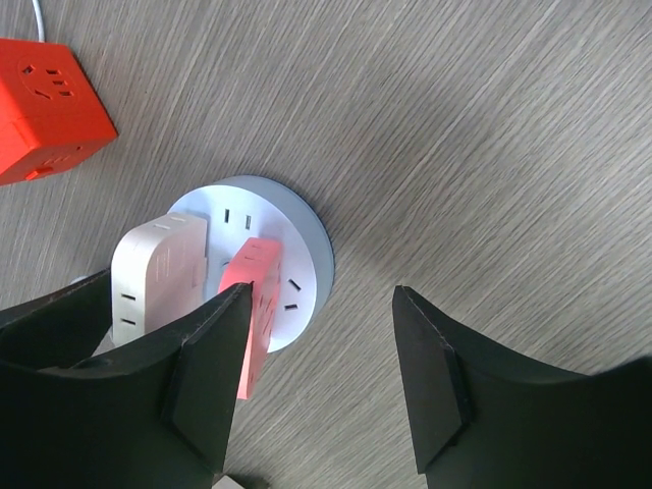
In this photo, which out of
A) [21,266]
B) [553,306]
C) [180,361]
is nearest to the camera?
[180,361]

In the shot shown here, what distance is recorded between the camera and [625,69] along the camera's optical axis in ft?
0.518

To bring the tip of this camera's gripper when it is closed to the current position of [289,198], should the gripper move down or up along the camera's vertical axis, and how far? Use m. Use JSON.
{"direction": "up", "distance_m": 0.042}

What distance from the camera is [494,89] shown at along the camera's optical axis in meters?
0.175

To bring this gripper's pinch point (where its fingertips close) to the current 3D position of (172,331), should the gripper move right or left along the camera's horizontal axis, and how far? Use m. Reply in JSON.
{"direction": "left", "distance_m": 0.034}

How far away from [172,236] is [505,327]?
17.1 cm

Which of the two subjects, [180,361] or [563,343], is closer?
[180,361]

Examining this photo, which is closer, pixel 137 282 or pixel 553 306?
pixel 137 282

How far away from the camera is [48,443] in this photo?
4.8cm

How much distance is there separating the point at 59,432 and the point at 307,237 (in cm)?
15.4

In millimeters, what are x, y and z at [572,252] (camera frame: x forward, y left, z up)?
(186, -115, -4)

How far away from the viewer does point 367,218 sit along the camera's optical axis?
21.4 cm

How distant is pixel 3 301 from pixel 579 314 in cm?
44.2

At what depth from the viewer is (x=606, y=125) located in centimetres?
16.6

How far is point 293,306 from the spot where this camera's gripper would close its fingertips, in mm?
62

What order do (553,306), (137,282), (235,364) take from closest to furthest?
(235,364), (137,282), (553,306)

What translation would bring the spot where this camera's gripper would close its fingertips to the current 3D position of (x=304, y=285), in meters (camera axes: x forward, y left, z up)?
(0.052, 0.009, -0.003)

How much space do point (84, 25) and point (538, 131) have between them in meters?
0.258

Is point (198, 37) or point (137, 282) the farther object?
point (198, 37)

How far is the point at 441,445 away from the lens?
83 mm

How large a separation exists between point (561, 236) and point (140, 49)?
24.7cm

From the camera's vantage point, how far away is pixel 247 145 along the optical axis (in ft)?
0.736

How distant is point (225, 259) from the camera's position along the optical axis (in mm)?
206

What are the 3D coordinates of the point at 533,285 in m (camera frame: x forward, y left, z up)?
(0.197, -0.102, -0.021)

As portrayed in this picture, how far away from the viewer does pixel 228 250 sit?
204mm

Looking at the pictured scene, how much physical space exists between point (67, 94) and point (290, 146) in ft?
0.444

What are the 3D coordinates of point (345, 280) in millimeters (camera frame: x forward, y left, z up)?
(231, -11, -21)
